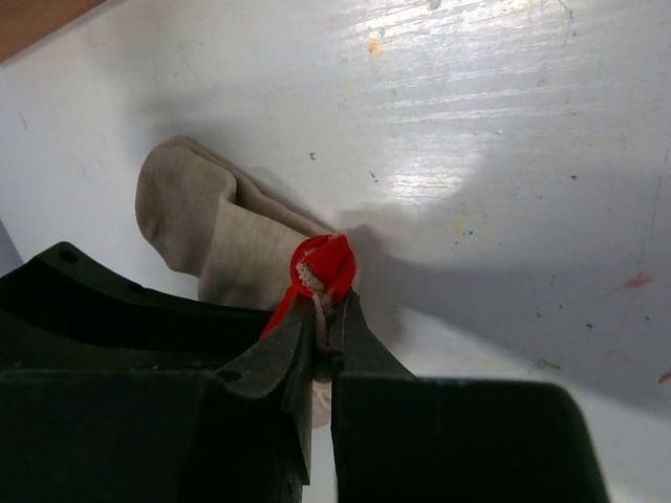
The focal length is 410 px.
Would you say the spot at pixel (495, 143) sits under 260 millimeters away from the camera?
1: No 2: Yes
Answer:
2
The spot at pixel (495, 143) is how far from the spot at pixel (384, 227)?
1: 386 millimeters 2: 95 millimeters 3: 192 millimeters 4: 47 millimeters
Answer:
4
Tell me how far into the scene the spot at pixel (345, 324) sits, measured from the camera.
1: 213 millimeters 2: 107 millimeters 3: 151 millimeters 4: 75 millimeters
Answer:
2
